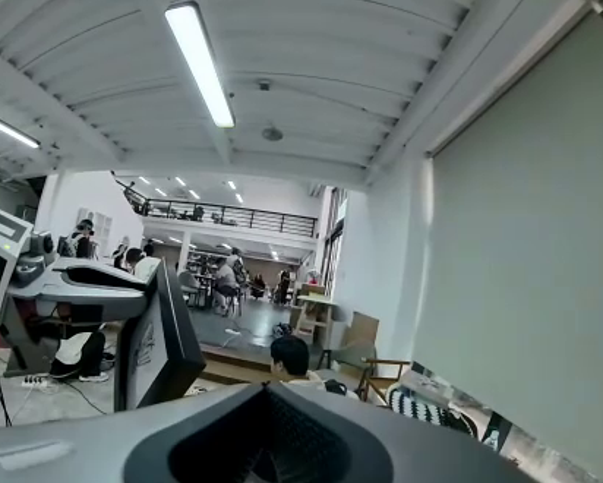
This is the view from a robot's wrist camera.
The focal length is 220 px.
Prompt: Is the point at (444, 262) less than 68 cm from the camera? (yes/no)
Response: no

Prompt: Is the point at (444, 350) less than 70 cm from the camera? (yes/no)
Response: no

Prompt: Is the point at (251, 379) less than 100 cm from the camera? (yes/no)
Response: no

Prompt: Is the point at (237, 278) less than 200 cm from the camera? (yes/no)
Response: no

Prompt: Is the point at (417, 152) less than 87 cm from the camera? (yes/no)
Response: no

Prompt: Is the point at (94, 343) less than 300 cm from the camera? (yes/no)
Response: yes

